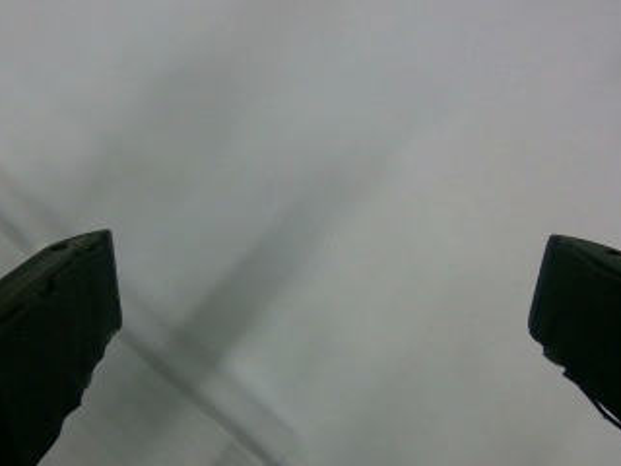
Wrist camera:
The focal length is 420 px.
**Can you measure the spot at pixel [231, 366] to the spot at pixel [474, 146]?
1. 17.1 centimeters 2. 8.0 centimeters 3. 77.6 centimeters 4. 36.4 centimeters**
1

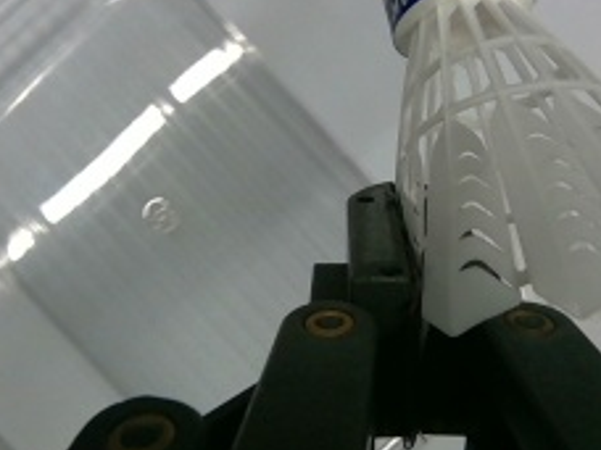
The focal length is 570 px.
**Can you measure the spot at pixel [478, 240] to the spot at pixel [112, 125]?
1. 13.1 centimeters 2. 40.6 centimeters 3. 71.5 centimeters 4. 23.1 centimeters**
4

